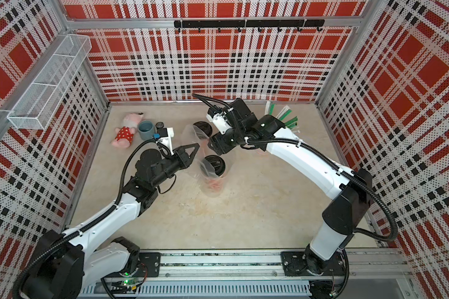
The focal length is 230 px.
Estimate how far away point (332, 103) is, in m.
1.174
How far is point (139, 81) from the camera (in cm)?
118.3
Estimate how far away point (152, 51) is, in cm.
104.1
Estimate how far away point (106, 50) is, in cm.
102.8
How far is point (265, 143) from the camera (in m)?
0.544
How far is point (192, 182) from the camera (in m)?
0.936
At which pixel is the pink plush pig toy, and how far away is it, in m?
(123, 138), 1.009 m
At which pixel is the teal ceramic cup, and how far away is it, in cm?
(145, 126), 105.7 cm
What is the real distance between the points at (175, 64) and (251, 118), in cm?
62.2
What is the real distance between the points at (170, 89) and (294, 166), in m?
0.864
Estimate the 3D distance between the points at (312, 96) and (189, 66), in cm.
69.3
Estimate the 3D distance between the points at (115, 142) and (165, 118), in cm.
27.5
